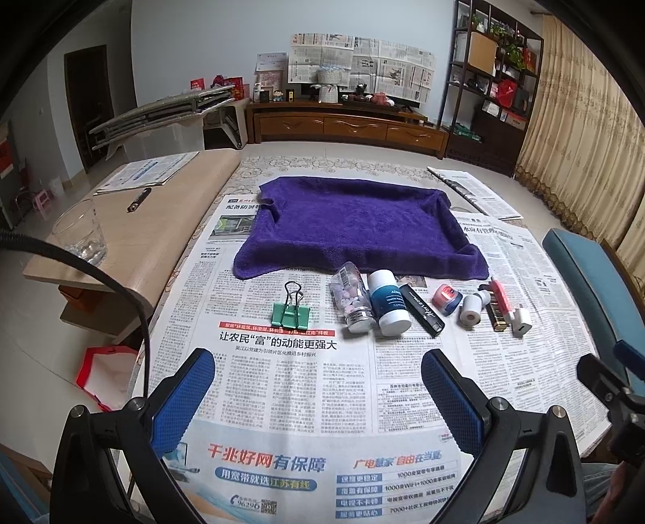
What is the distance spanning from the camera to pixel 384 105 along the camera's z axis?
166.7 cm

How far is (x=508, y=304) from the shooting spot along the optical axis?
287 millimetres

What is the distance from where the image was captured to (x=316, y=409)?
0.215 metres

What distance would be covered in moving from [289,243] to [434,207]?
31.1 centimetres

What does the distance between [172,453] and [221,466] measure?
53 millimetres

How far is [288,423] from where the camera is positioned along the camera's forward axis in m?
0.204

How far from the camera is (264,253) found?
32.1cm

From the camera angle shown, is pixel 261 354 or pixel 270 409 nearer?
pixel 270 409

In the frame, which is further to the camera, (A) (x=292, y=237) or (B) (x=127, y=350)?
(B) (x=127, y=350)

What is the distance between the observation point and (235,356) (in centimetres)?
24.7

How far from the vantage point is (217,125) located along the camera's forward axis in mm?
1702

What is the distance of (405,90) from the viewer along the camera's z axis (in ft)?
5.324

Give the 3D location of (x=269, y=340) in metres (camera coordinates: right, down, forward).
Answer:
(-0.054, 0.066, 0.264)

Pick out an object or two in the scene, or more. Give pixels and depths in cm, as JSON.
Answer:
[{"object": "green binder clip", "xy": [291, 315], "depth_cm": 28.1}]

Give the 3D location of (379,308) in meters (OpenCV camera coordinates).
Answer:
(0.067, 0.031, 0.269)

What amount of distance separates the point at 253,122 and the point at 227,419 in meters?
2.240

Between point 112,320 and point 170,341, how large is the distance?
20.9cm

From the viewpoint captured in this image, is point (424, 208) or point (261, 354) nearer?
point (261, 354)
